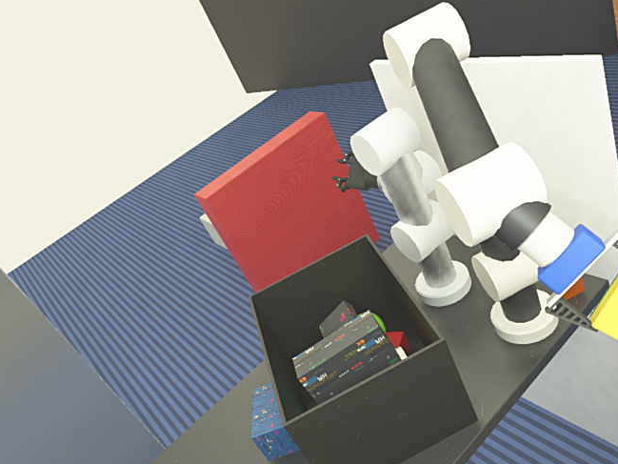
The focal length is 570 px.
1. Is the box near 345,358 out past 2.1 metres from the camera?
No
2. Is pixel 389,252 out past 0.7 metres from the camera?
Yes
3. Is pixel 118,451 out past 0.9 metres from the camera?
Yes
